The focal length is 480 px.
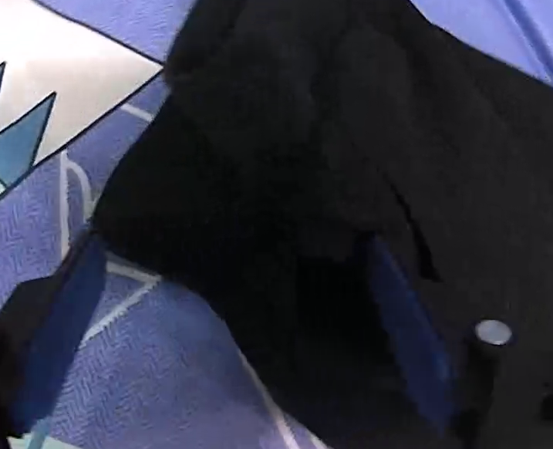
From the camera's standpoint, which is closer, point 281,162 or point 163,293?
point 281,162

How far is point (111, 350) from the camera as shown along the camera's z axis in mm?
142

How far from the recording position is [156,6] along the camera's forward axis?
6.83 inches

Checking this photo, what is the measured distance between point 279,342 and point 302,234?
0.103 feet

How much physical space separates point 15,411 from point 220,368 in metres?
0.09

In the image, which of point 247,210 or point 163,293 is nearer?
point 247,210

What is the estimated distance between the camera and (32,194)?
14.5cm

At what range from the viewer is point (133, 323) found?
147mm

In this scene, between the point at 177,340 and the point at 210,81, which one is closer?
the point at 210,81

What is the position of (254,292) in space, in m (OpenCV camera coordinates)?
(-0.006, 0.019, 0.129)

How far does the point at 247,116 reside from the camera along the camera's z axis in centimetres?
12.7

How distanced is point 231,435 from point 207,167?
8.8cm

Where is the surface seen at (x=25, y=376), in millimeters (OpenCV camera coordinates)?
(-40, 27, 68)

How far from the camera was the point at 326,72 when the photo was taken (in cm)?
14.1

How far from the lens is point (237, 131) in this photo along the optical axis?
0.415 feet

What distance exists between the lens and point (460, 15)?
9.72 inches

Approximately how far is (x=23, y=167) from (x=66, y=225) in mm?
26
